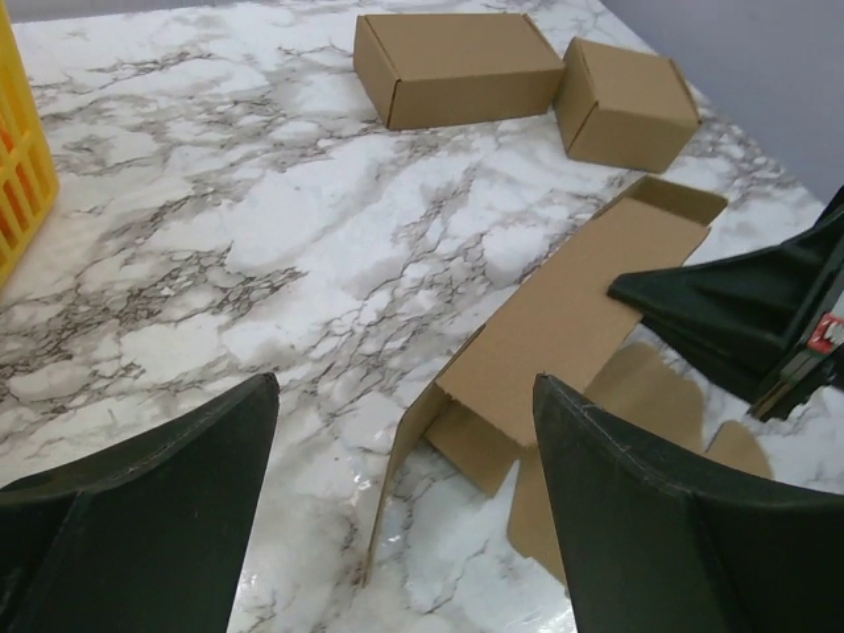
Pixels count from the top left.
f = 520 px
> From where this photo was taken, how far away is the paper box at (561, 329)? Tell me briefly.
Roughly 10.0 inches from the viewpoint.
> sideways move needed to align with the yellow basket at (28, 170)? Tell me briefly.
Estimate: 9.0 inches left.
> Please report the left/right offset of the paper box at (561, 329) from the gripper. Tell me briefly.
2.9 inches right, roughly.
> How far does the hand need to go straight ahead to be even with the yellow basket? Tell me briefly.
I'd say 7.2 inches.
